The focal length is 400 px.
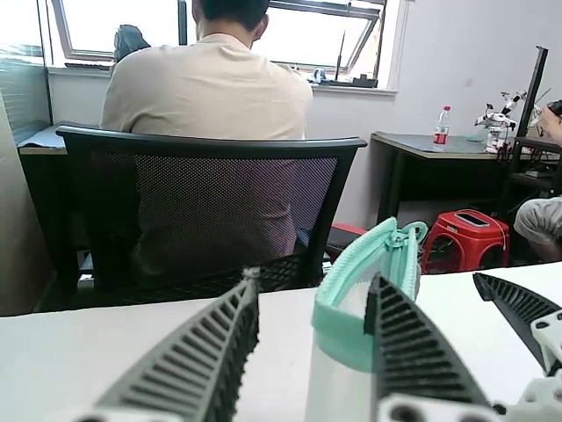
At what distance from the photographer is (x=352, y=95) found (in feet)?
6.892

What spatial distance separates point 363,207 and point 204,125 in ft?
5.630

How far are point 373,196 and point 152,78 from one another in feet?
5.823

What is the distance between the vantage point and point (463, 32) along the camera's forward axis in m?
2.117

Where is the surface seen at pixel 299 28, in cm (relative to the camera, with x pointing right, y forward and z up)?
(9.4, 201.1, 92.6)

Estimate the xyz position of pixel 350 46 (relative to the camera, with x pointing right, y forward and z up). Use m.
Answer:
(0.365, 2.093, 0.872)

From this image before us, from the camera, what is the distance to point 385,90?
7.013 feet

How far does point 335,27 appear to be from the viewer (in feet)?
6.704

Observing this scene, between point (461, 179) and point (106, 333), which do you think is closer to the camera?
point (106, 333)

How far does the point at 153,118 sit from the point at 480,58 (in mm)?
2118

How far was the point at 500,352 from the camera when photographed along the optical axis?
0.379 m

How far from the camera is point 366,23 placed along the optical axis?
2068mm

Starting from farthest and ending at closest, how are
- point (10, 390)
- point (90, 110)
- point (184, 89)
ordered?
point (90, 110)
point (184, 89)
point (10, 390)

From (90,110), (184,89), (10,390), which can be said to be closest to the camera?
(10,390)

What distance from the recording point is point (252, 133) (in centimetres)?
70.2

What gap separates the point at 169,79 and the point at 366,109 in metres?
1.659

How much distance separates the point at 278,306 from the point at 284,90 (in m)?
0.445

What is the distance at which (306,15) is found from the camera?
1995mm

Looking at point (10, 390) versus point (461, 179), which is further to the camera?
point (461, 179)

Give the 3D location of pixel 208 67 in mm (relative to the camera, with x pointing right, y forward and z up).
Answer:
(-123, 674, 245)

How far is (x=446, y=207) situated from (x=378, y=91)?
715mm

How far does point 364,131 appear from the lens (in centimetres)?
217.8
